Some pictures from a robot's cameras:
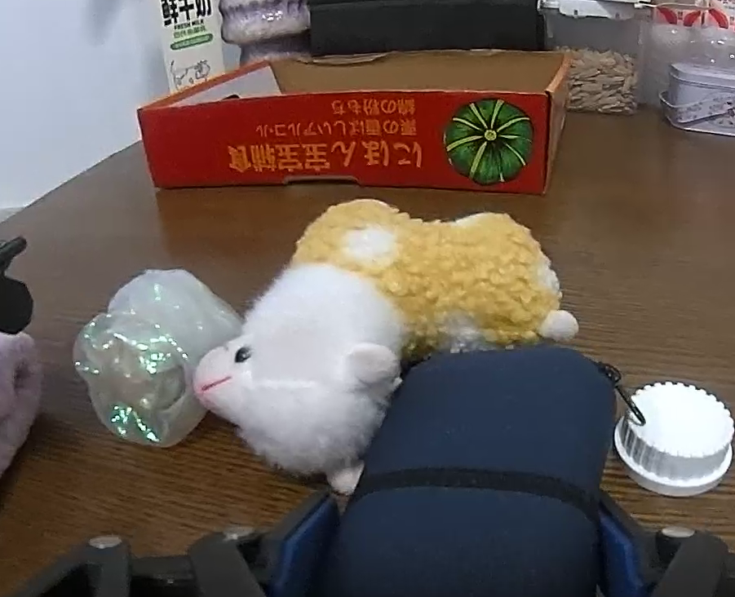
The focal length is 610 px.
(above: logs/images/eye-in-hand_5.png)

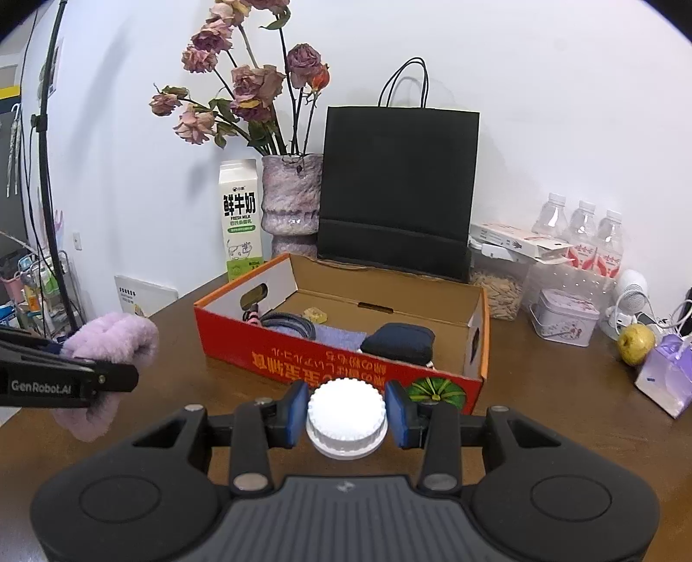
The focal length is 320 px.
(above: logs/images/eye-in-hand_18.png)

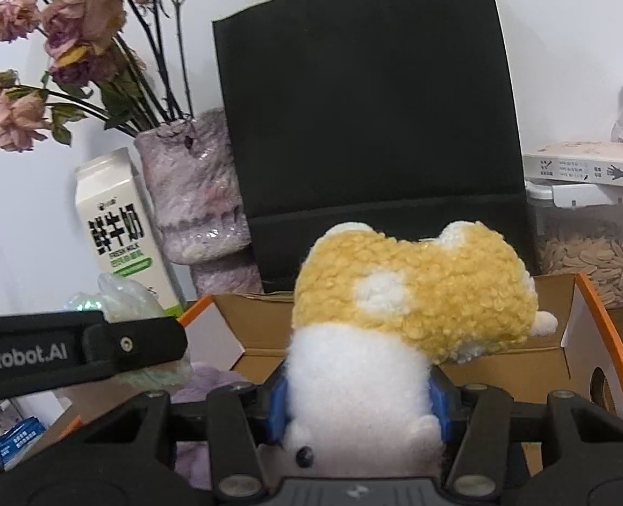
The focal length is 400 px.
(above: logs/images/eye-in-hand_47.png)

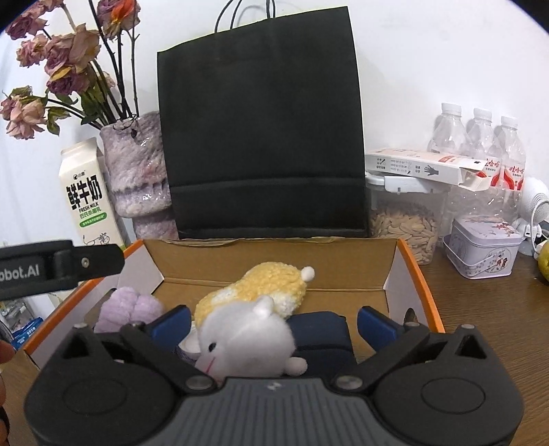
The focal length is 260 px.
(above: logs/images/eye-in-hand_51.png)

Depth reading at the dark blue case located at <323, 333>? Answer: 18.8 centimetres.
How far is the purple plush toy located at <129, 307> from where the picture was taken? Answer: 19.7 centimetres.
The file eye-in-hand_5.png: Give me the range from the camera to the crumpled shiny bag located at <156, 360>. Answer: 19.7 centimetres.
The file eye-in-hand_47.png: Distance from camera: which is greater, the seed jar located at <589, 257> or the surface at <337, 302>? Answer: The seed jar located at <589, 257>.
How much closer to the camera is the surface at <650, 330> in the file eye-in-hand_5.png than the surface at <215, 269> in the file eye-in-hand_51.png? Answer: 7.1 centimetres.
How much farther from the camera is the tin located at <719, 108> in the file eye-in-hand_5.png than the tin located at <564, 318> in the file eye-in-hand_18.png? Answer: 9.2 centimetres.
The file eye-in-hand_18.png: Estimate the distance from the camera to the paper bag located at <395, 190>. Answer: 47.3 centimetres.
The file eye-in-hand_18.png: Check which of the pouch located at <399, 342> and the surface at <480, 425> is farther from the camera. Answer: The pouch located at <399, 342>.
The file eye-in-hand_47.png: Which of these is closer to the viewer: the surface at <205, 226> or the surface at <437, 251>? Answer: The surface at <437, 251>.
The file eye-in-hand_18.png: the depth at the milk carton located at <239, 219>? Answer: 54.7 centimetres.
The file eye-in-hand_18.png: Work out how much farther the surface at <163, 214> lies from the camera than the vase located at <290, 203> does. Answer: 29.7 centimetres.
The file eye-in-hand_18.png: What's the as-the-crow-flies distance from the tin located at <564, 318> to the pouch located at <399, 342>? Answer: 31.1 centimetres.
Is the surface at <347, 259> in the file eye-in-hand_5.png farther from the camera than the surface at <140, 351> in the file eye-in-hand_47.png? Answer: Yes.
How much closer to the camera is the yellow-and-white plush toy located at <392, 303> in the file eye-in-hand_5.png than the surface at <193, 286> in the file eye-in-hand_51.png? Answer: 12.8 centimetres.
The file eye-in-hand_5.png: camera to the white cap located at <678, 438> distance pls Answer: 16.6 centimetres.
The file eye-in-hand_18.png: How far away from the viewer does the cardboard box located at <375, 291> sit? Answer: 51.1 centimetres.
